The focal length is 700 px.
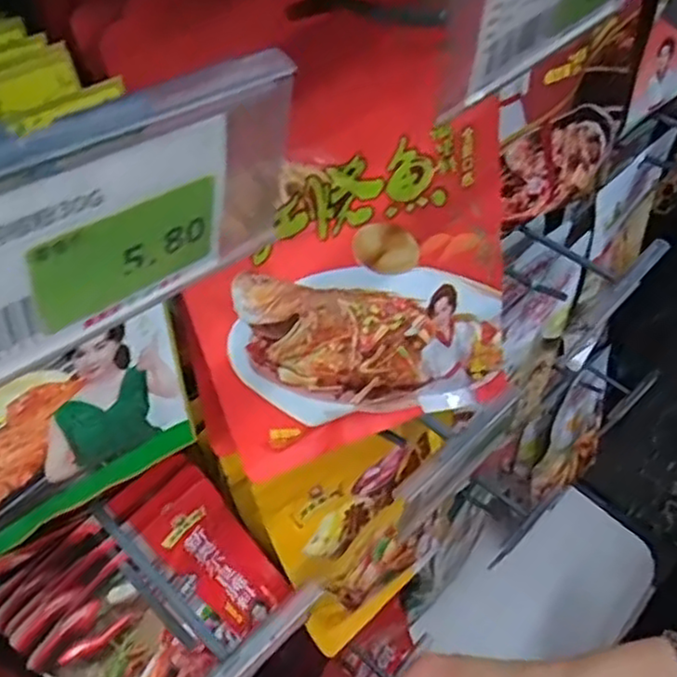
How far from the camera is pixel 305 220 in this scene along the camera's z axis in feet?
1.017

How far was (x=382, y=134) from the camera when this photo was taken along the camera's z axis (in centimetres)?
29.6

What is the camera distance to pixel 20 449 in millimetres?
260

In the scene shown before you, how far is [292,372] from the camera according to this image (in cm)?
34.5

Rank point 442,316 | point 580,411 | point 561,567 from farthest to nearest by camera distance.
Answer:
point 561,567
point 580,411
point 442,316

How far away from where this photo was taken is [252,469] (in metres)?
0.372

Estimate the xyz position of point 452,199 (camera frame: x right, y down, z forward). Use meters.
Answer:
(0.052, -0.064, 0.323)

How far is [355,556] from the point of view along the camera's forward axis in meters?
0.497

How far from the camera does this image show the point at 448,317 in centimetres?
35.8

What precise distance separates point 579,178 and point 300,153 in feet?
0.914

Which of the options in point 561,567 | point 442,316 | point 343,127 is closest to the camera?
point 343,127

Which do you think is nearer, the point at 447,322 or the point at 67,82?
the point at 67,82

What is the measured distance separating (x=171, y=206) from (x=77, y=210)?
0.071 ft

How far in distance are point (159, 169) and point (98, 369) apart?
15.8 centimetres

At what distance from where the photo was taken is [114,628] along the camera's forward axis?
0.383 meters

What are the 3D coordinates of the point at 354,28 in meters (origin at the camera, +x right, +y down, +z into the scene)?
(0.006, -0.116, 0.257)

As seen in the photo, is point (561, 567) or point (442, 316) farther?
point (561, 567)

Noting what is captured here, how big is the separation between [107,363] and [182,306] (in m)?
0.055

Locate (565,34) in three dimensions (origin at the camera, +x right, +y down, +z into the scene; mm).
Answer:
(72, -96, 219)

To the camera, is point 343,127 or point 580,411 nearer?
point 343,127

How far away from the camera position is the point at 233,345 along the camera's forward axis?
33.3cm

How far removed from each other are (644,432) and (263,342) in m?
0.729

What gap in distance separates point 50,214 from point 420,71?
19.3cm
